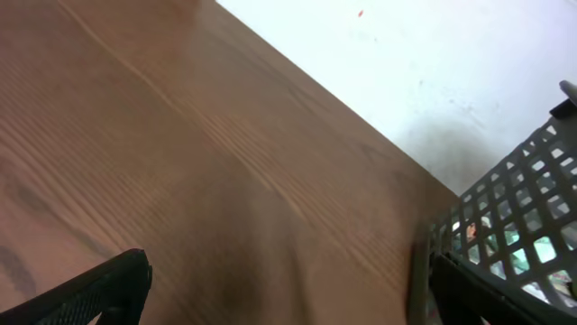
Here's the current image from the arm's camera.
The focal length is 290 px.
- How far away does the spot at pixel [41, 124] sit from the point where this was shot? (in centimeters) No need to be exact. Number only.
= 31
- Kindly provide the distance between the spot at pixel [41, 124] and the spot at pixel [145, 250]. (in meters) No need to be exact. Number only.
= 0.18
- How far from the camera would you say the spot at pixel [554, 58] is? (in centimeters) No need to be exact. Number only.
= 47
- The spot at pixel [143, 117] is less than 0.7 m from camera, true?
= yes
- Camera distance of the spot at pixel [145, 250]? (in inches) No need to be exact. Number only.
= 11
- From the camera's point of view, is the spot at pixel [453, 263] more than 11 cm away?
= no
